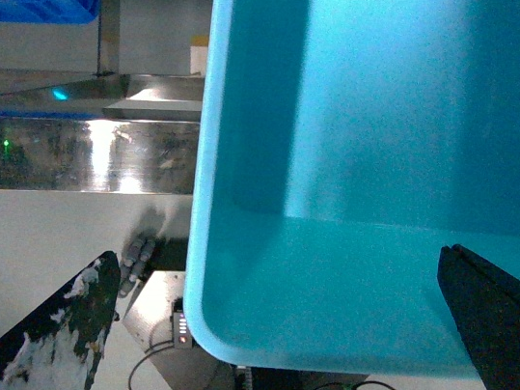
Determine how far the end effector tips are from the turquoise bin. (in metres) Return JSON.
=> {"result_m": 0.120}
